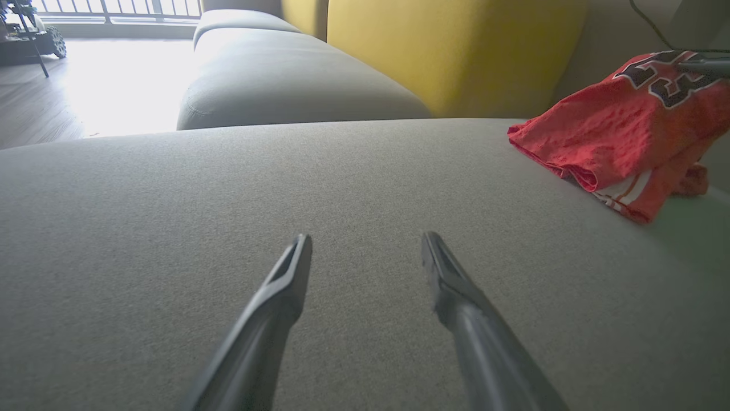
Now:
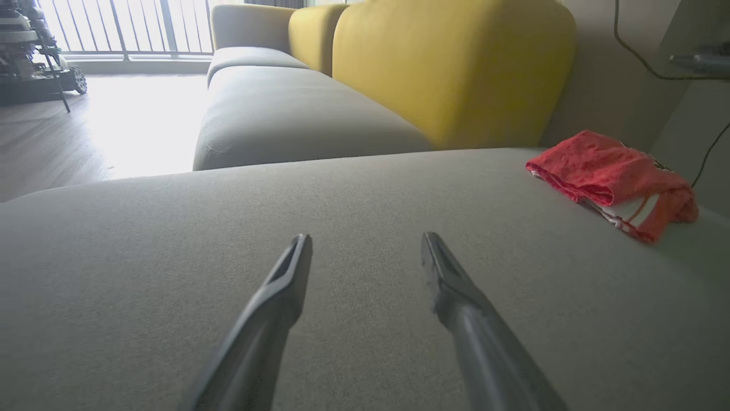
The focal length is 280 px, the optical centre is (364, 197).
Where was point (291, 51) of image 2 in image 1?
[283, 16]
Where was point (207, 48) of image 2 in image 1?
[194, 11]
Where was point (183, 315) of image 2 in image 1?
[154, 278]
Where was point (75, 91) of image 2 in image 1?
[54, 55]
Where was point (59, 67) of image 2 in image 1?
[35, 28]
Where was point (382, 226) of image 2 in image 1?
[380, 188]
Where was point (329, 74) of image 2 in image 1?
[324, 39]
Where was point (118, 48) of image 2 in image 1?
[99, 9]
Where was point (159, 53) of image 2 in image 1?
[143, 16]
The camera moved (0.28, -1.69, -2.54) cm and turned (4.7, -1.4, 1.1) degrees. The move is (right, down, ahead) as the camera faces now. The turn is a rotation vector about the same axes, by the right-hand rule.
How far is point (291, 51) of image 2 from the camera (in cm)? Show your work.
Match in image 1: (283, 16)
Lens distortion: small
With the camera's turn undone = (283, 16) rotated by (-4.7, 1.4, -1.1) degrees = (291, 49)
Shift in y = 49 − 51 = -2 px, too small to triangulate
Estimated depth ≈ 232.5 cm
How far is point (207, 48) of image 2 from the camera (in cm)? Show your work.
Match in image 1: (194, 11)
Lens distortion: small
With the camera's turn undone = (194, 11) rotated by (-4.7, 1.4, -1.1) degrees = (208, 48)
Shift in x = 208 − 207 = 1 px, too small to triangulate
Estimated depth ≈ 309.5 cm
